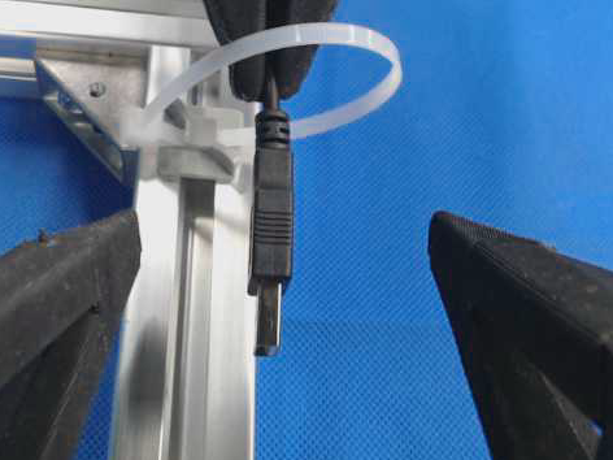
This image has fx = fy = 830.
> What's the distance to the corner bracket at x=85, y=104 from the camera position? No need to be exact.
~8 inches
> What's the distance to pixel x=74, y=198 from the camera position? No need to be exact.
~9 inches
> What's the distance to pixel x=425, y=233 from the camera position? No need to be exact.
~9 inches
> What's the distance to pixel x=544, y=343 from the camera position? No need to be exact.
~4 inches
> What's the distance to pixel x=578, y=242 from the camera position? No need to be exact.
~10 inches
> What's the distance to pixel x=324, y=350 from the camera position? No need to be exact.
~9 inches
